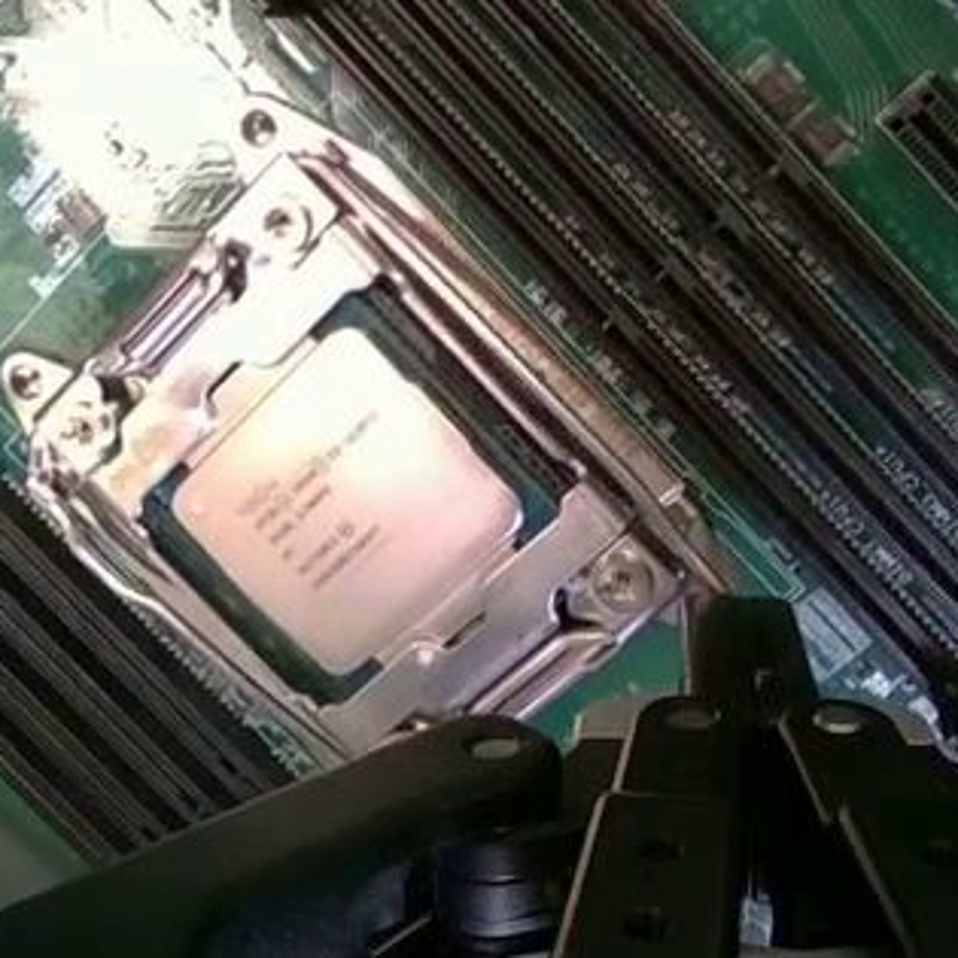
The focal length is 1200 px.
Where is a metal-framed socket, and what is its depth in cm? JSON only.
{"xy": [165, 402], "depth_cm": 17.3}
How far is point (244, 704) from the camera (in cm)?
19.2
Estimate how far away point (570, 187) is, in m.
0.159
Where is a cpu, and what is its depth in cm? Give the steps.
Pixel: (342, 497)
Opposite edges: (256, 411), (437, 604)
Size in the image = sqrt((437 - 256)^2 + (604 - 411)^2) = 265 px
Real size ≈ 3.8 cm
Distance = focal length * real size / size in the image = 1200 * 3.8 / 265 = 17.2 cm
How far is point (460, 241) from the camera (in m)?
0.167
